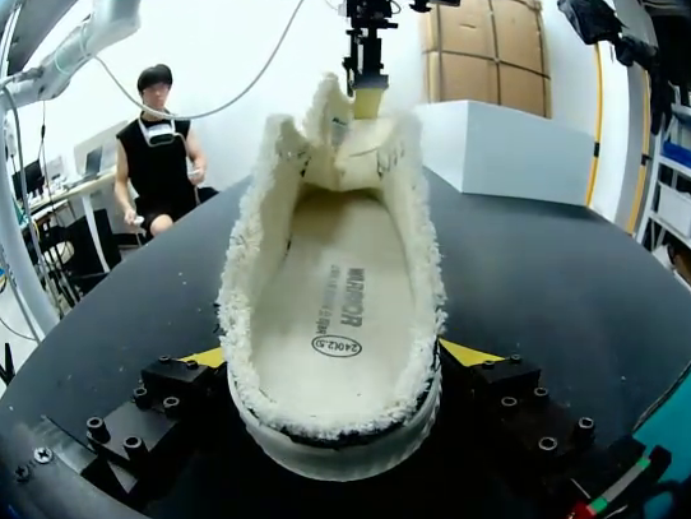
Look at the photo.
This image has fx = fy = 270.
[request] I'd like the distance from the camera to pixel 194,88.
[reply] That's 1.29 metres.
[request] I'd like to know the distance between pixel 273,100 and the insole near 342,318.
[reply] The distance is about 1.62 metres.
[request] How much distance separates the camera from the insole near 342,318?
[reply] Roughly 0.11 metres.
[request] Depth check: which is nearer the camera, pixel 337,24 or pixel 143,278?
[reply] Pixel 143,278 sits closer.
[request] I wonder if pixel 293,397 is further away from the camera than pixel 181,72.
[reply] No.
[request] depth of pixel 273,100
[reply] 1.35 metres from the camera.
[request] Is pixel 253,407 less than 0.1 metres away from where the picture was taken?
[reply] Yes.
